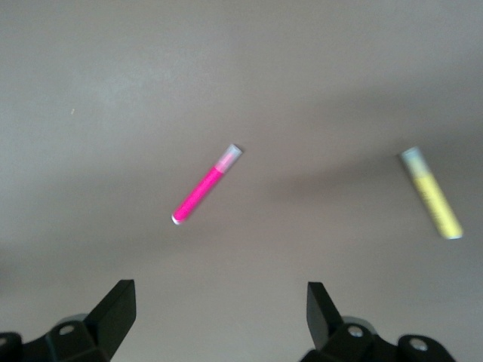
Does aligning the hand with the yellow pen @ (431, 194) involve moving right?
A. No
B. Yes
B
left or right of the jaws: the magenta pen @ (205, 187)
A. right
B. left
B
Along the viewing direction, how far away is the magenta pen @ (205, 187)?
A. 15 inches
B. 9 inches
A
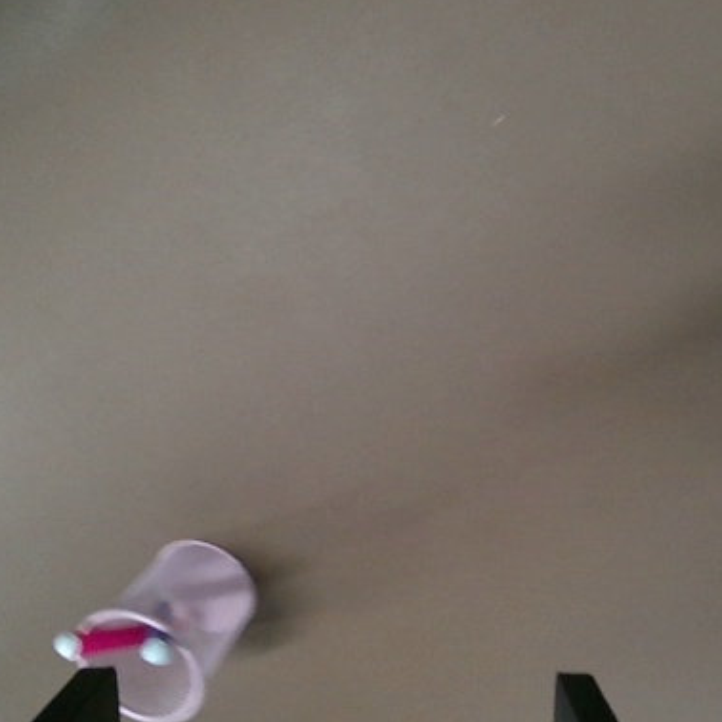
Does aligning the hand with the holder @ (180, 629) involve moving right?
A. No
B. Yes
A
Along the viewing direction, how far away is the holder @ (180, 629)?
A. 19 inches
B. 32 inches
A
